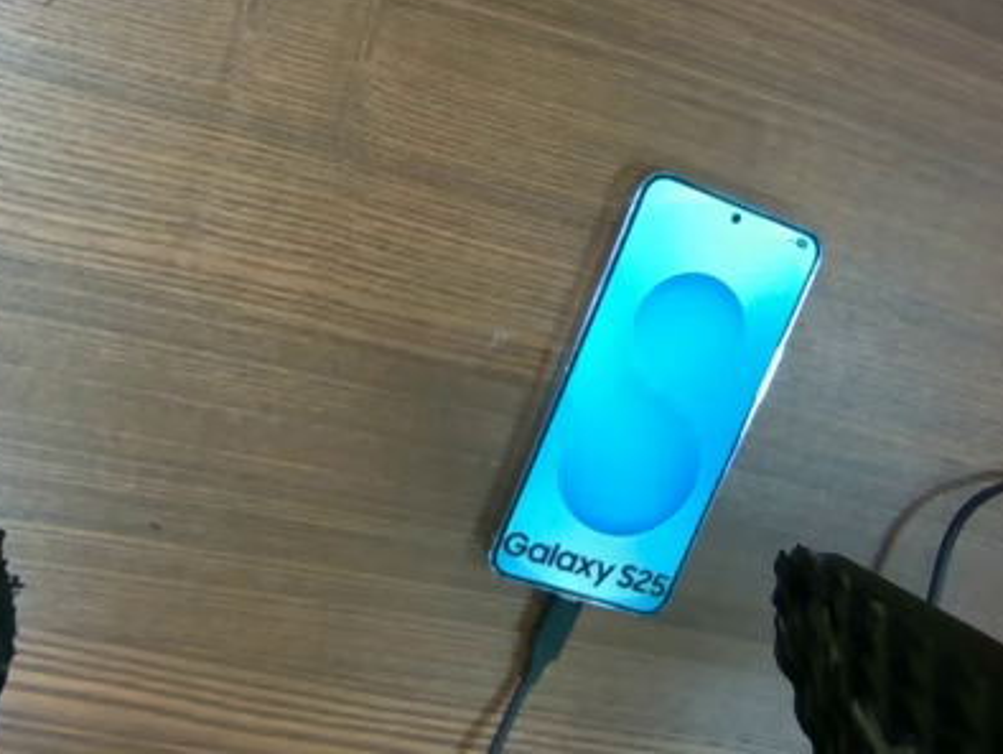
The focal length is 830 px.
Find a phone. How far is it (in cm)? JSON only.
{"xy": [711, 266], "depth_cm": 27.3}
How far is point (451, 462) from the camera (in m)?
0.28
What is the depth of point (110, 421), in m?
0.26
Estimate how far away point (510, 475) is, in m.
0.28
